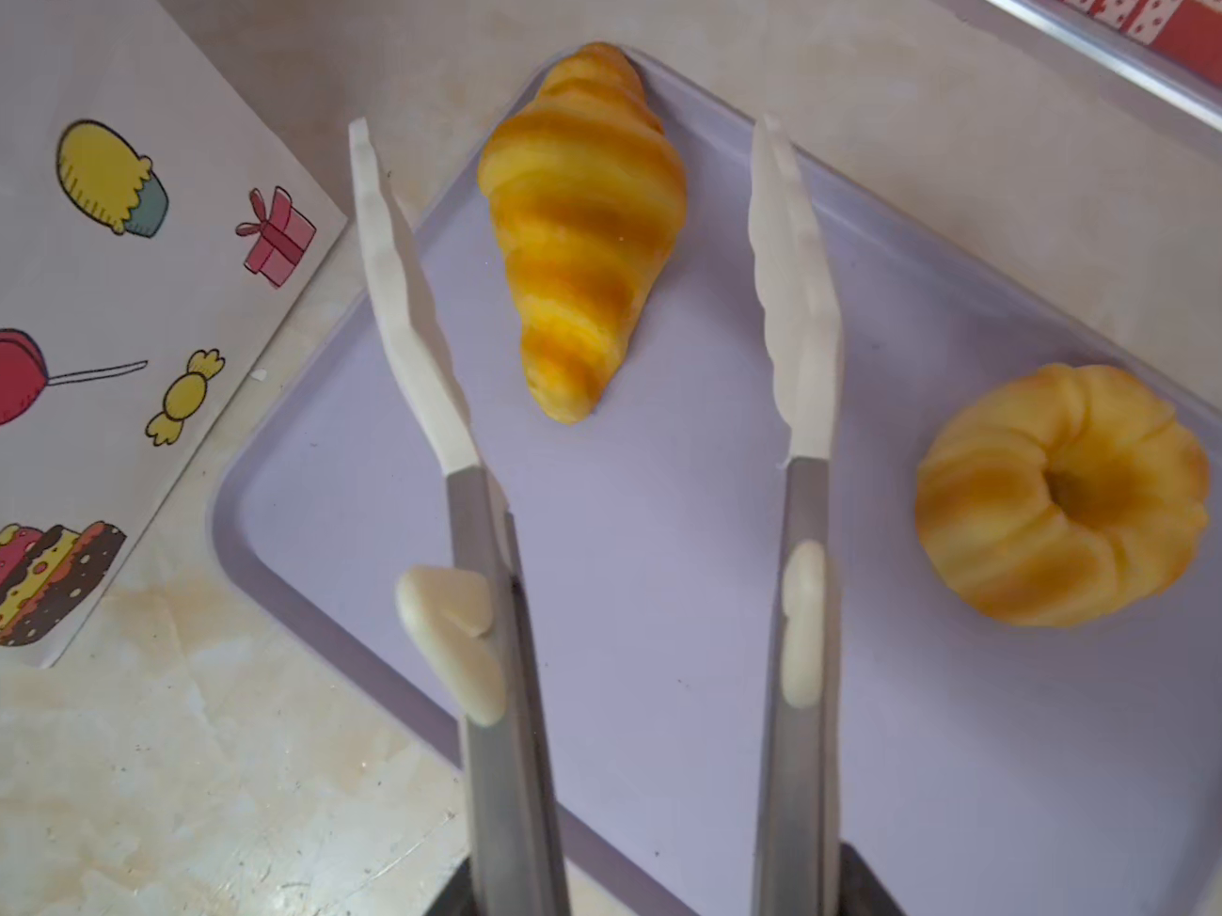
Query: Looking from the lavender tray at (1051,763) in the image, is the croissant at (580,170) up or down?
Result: Up
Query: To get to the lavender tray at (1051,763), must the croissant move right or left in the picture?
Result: Right
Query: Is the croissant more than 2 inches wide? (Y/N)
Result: Y
